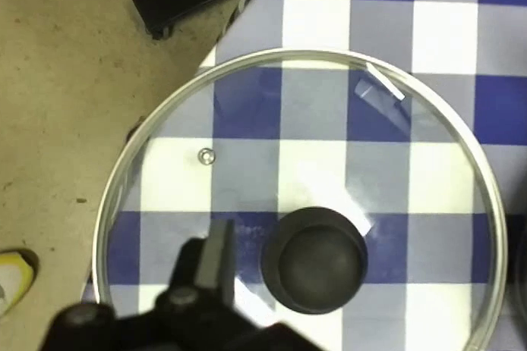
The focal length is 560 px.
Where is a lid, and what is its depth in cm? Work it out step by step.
Location: (305, 145)
Edges: (119, 157), (505, 243)
Span in pixels = √((505 - 119)² + (243 - 157)²) = 395 px
Physical span ≈ 23.6 cm
Distance from the camera = focal length × physical span / span in pixels = 560 × 23.6 / 395 = 33.5 cm
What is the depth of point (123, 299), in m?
0.341
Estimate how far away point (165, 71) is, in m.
1.049
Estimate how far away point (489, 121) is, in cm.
34.8
